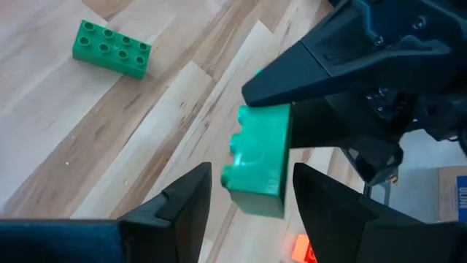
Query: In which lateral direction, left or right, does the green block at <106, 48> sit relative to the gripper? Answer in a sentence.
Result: Horizontally, the green block at <106, 48> is offset from the gripper to the left.
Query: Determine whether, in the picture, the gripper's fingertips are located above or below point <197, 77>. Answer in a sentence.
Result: The gripper's fingertips appear below point <197, 77> in the picture.
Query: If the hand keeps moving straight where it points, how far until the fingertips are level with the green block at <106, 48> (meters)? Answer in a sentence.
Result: The approach depth from the fingertips to the green block at <106, 48> is about 0.141 m.
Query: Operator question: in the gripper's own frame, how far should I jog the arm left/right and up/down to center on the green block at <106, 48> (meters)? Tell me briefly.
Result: Move 0.134 m left and 0.055 m up.
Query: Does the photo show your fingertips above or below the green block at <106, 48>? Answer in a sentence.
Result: The fingertips appear below the green block at <106, 48> in the photo.
